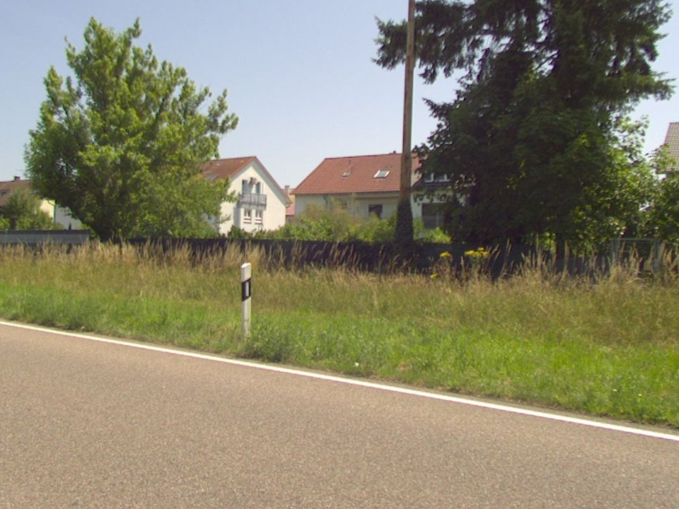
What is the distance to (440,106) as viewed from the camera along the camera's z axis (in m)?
23.5

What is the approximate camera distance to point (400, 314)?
11.5 meters

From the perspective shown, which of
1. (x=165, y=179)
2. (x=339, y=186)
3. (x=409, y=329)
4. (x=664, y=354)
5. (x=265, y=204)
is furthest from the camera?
(x=265, y=204)

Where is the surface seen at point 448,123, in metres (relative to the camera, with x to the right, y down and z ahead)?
(3.45, -4.13, 23.09)

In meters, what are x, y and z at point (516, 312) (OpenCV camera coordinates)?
(2.59, 0.82, 10.87)

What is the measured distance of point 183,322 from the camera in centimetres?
1103

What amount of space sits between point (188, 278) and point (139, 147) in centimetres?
1447

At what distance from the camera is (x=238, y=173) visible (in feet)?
218

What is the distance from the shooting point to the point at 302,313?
40.2ft

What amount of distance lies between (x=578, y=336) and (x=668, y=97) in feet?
42.9

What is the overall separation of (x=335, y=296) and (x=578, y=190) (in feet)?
27.4

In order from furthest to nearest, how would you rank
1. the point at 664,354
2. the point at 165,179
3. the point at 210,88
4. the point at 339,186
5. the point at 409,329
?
the point at 339,186
the point at 210,88
the point at 165,179
the point at 409,329
the point at 664,354

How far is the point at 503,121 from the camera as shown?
18.5 meters

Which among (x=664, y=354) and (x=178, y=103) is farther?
(x=178, y=103)

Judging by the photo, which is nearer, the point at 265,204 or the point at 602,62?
the point at 602,62

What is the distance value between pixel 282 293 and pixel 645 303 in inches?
238

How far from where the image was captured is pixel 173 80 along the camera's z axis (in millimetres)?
29053

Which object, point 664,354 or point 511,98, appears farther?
point 511,98

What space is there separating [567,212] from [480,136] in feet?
9.88

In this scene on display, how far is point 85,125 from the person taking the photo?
33.4 m

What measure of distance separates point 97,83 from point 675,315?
25440 millimetres

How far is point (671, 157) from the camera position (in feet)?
64.1

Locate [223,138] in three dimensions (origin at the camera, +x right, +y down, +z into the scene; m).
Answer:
(-5.43, -5.29, 32.34)
